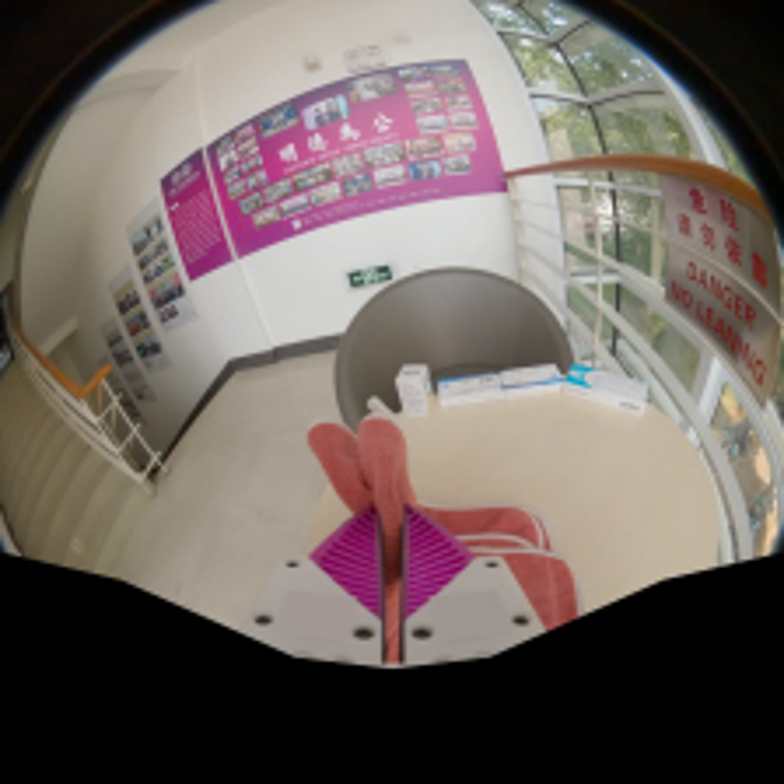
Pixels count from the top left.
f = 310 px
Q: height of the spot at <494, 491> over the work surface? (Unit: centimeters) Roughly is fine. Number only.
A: 0
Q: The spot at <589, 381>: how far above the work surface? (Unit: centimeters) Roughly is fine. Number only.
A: 2
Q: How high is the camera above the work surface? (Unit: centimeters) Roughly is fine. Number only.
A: 33
